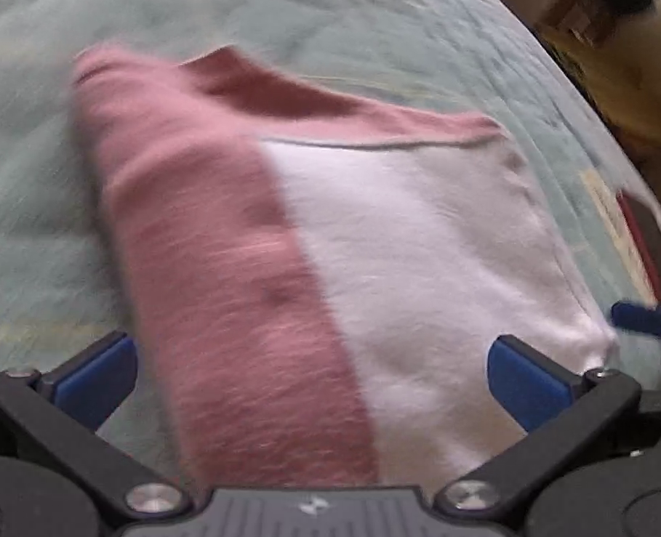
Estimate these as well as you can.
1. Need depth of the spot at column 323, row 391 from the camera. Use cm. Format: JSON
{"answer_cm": 17.1}
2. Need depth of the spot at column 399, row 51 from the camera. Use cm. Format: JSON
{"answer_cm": 42.4}
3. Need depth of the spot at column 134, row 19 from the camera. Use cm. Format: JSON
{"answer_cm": 28.4}
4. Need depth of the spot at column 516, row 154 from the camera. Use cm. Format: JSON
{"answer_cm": 31.1}
